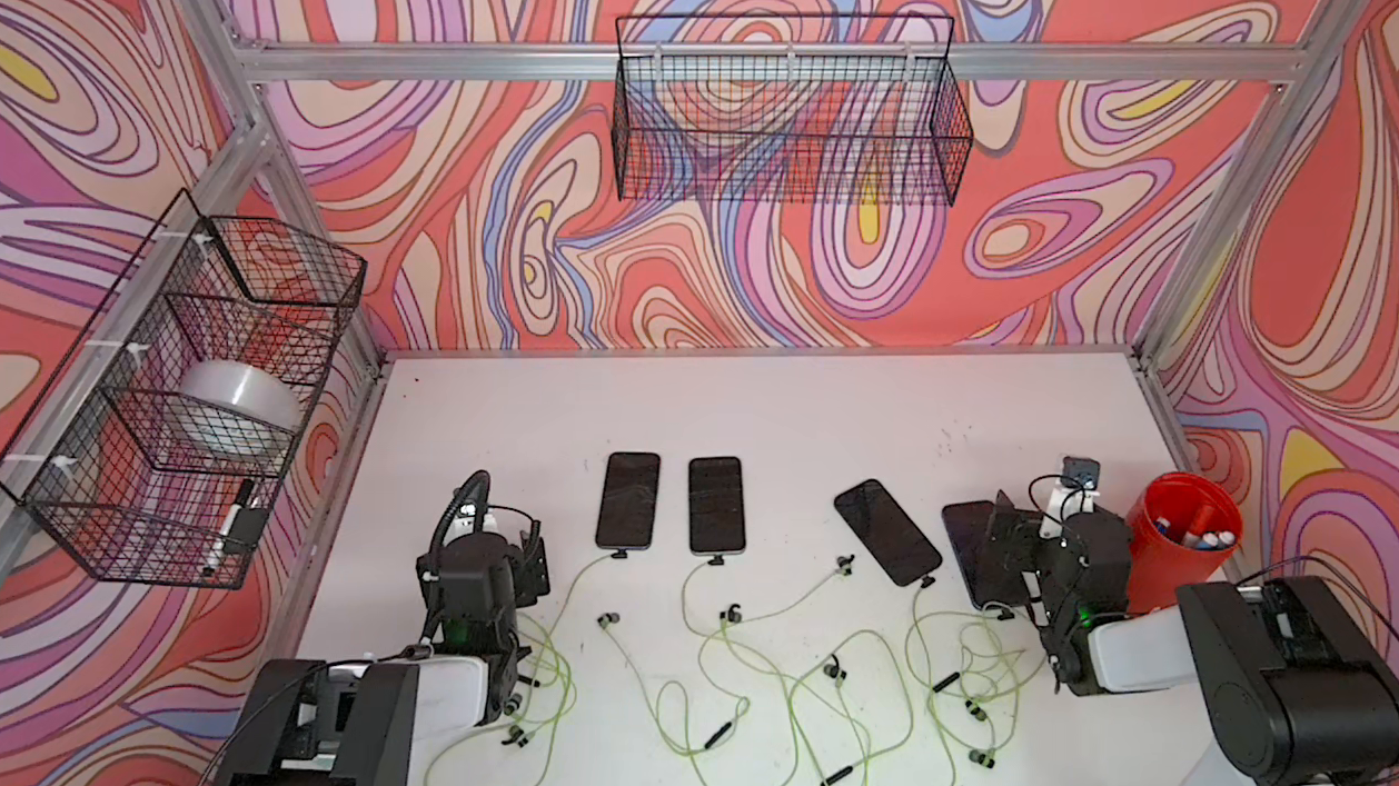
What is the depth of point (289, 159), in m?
0.99
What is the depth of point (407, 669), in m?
0.50
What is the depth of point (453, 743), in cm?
85.1
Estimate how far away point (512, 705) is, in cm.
88.3
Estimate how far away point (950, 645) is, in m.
0.93
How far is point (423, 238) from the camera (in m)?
1.11
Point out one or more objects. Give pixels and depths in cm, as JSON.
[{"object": "green earphone cable held plug", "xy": [988, 759], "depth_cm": 84.8}, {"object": "black smartphone", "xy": [902, 551], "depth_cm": 101.6}, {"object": "green earphones middle set", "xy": [854, 724], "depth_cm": 87.8}, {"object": "grey-edged smartphone", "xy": [714, 483], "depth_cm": 107.5}, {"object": "green earphones left set", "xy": [750, 754], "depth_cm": 86.3}, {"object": "white tape roll", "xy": [239, 390], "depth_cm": 75.1}]
